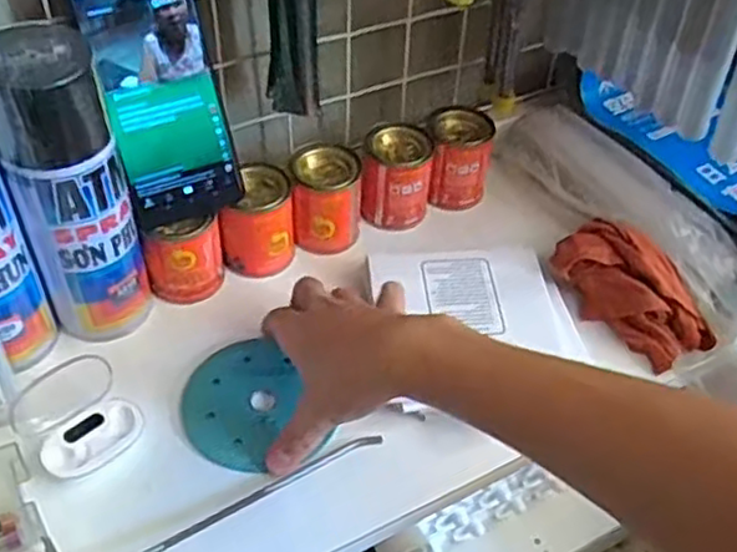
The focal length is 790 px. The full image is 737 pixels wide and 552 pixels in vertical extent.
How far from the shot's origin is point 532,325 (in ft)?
1.803

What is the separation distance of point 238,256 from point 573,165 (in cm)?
28.8

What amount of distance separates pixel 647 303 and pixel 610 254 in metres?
0.043

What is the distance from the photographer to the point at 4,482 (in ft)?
1.481

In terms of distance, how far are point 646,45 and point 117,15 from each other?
36.4 centimetres

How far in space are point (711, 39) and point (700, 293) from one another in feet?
0.574

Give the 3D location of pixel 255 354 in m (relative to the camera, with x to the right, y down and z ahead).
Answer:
(-0.077, 0.054, 0.546)

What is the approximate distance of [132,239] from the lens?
0.523 m

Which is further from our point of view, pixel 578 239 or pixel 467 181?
pixel 467 181

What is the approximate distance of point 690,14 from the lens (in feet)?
1.749

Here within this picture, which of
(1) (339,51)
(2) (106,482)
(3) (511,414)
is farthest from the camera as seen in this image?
(1) (339,51)

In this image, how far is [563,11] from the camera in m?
0.644

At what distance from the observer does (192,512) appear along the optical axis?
0.468 meters

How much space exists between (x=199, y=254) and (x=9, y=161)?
147 millimetres

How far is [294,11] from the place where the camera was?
0.513 meters

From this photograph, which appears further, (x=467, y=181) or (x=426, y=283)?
(x=467, y=181)

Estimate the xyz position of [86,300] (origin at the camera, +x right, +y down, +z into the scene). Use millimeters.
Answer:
(-184, 17, 524)

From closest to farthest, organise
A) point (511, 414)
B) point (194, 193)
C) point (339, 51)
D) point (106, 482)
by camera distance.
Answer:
point (511, 414) → point (106, 482) → point (194, 193) → point (339, 51)

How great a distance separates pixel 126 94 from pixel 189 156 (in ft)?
0.179

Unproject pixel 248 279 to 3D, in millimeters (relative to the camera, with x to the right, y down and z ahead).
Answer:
(-89, 3, 594)

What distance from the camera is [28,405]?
0.529 meters

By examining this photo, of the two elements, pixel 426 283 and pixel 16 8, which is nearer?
pixel 16 8

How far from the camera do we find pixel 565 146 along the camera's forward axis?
67.6 centimetres
